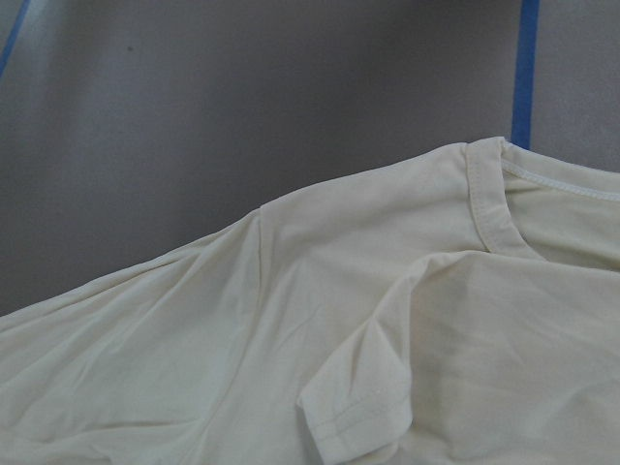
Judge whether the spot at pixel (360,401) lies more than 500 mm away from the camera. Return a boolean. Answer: False
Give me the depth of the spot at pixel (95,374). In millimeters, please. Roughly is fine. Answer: Around 266 mm.
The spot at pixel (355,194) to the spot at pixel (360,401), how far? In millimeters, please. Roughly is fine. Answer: Around 114 mm.
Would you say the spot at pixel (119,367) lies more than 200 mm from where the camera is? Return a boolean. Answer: True
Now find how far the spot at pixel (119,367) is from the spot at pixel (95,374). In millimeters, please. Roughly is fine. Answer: Around 16 mm.
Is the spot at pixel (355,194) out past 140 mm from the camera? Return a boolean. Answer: True
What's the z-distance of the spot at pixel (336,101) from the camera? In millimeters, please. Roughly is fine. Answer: Around 287 mm.
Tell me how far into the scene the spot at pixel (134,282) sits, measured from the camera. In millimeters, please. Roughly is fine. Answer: Around 277 mm.
